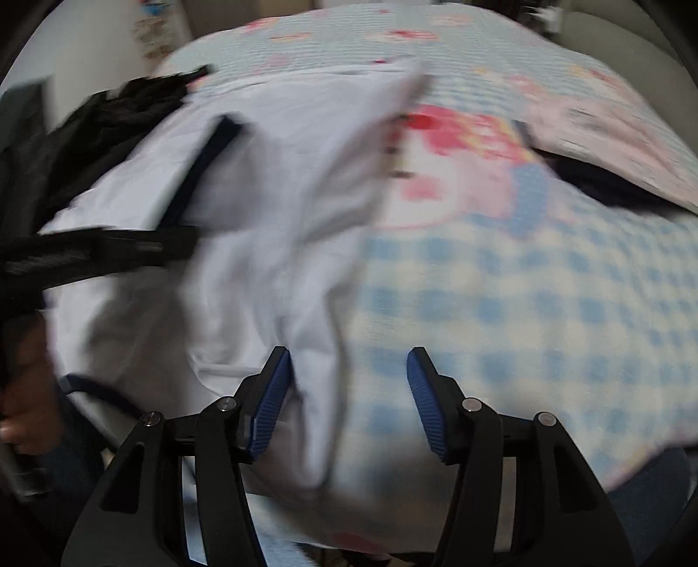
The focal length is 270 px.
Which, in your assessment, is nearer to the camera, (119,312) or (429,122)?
(119,312)

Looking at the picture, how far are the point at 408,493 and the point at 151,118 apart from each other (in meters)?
0.52

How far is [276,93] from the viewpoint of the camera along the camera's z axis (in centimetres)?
29.1

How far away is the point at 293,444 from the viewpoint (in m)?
0.10

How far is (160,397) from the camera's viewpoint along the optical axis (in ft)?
0.39

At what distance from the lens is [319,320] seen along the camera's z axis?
120mm

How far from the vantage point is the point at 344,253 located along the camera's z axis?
0.457ft

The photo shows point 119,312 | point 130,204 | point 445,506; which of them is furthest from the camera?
point 130,204

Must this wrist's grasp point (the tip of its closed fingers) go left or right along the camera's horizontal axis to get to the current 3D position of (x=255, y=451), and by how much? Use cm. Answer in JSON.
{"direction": "left", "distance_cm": 2.7}

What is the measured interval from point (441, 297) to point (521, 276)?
5.0 cm

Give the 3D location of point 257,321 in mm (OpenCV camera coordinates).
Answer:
(-45, 18, 130)

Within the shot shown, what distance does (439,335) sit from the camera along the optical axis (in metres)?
0.12

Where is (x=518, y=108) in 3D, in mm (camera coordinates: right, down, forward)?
(229, -235, 243)

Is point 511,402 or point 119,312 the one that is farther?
point 119,312

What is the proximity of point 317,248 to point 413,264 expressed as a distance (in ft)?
0.17

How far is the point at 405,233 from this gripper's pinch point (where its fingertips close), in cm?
7.5

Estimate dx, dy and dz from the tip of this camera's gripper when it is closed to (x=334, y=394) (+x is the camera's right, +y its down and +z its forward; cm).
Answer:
(-0.6, 1.0, -2.2)

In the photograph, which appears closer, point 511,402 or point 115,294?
point 511,402

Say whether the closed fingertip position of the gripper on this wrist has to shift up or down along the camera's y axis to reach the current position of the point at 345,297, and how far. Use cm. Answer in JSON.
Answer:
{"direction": "up", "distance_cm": 3.1}

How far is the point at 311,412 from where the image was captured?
0.343ft

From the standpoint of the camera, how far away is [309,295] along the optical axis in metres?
0.13

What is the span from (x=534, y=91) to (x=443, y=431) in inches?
20.09

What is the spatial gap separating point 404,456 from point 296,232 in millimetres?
123

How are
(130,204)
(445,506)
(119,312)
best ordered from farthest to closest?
(130,204) > (119,312) > (445,506)

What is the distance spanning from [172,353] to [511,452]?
0.552ft

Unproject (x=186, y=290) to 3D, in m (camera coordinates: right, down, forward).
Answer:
(-0.097, 0.003, 0.142)

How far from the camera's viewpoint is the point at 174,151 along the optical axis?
0.24 meters
